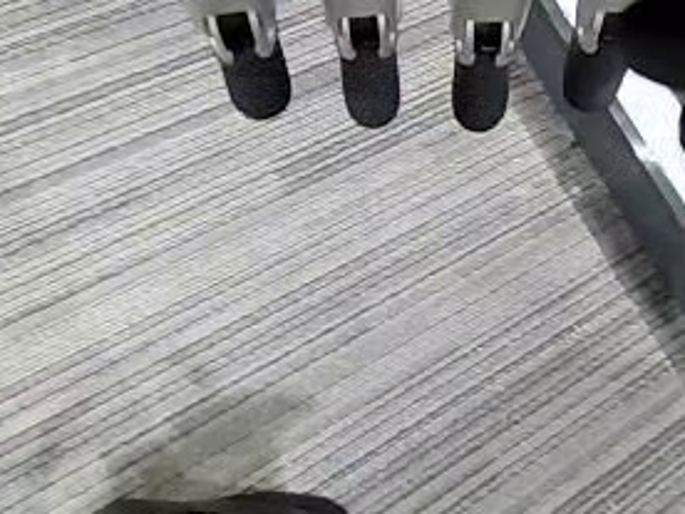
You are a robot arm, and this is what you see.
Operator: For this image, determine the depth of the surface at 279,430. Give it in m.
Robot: 0.614
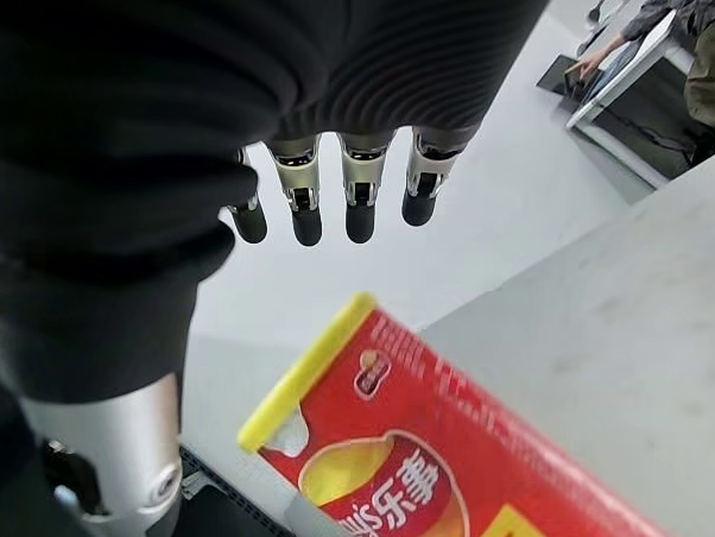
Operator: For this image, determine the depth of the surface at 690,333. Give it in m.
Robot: 0.305
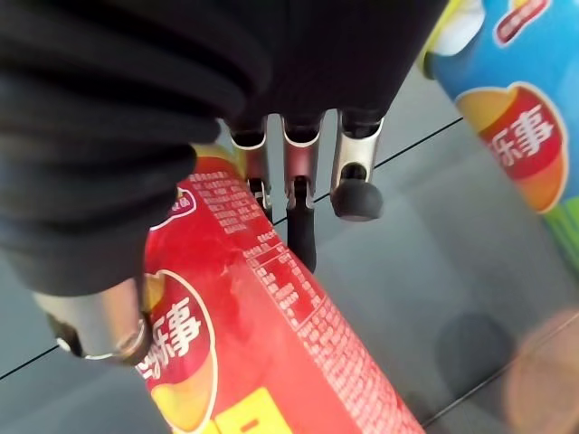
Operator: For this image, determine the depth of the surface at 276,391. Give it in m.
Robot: 0.079
